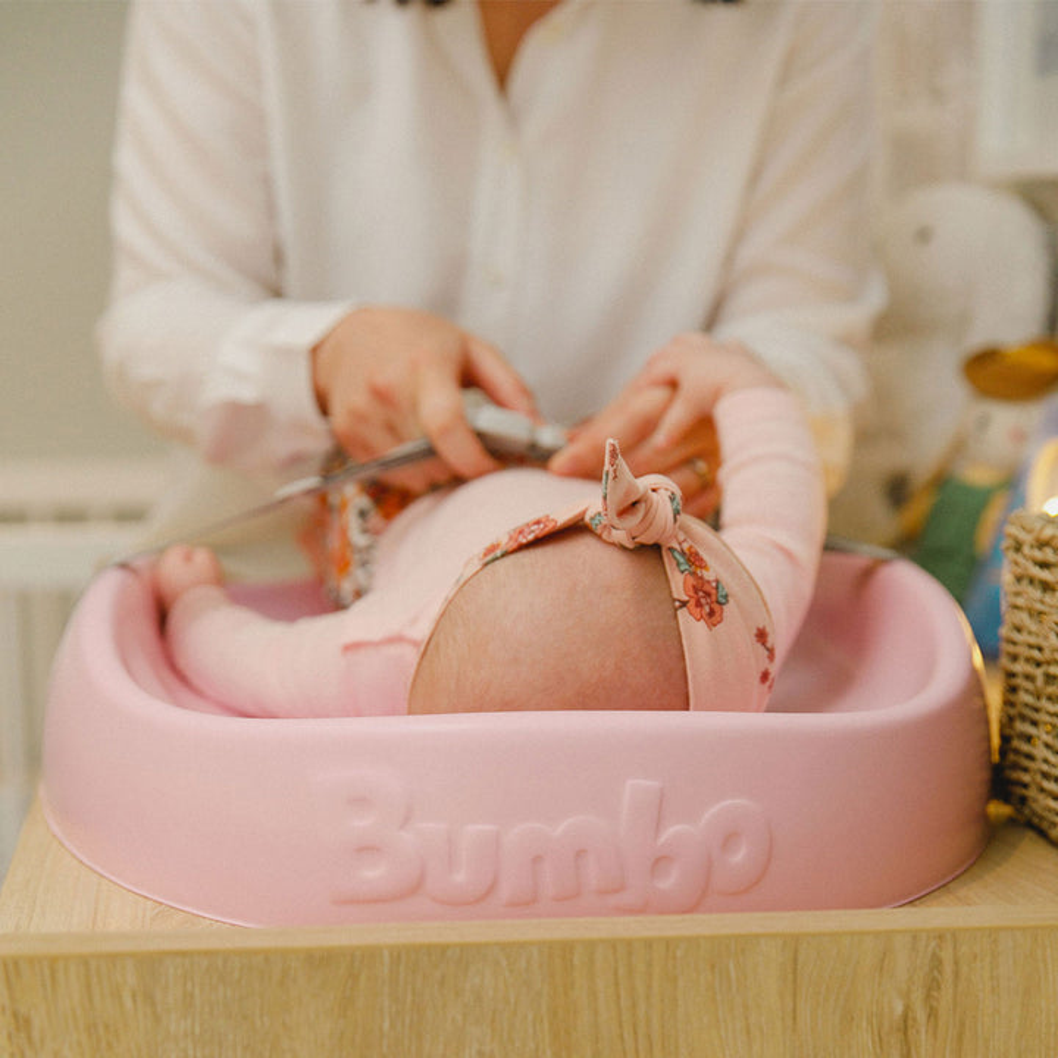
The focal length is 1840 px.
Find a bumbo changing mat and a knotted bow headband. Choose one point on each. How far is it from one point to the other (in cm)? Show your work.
Bumbo changing mat: at (528, 782), depth ≈ 74.6 cm
Knotted bow headband: at (692, 581), depth ≈ 77.4 cm
Gap in the image plane ≈ 10.6 cm
Depth gap = 77.4 - 74.6 = 2.8 cm
Total distance = √(gap in the image plane² + depth gap²) = √(10.6² + 2.8²) = 11.0 cm
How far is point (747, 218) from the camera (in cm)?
114.6
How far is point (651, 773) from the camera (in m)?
0.748
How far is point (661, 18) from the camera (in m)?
1.097
